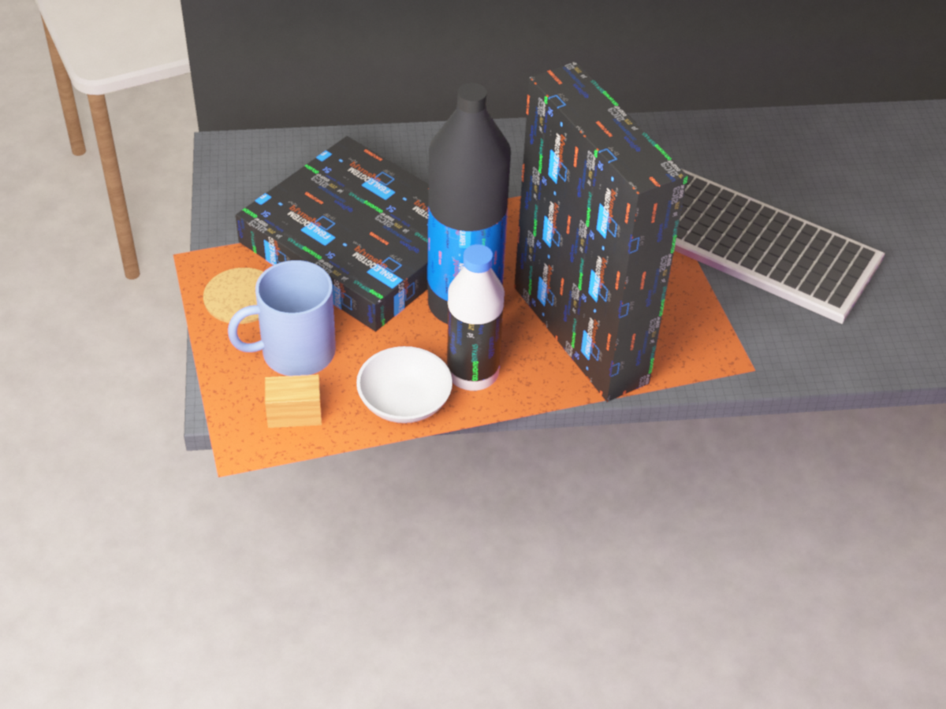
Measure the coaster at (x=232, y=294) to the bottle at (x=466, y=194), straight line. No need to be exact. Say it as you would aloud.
one foot
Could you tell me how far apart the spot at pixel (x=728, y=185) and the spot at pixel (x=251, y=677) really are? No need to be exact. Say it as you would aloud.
three feet
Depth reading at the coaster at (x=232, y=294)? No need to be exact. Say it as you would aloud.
six feet
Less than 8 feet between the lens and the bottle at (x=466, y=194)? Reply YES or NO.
YES
